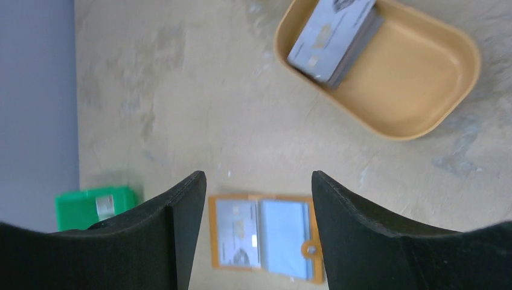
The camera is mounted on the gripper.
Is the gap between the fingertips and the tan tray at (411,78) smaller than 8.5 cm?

no

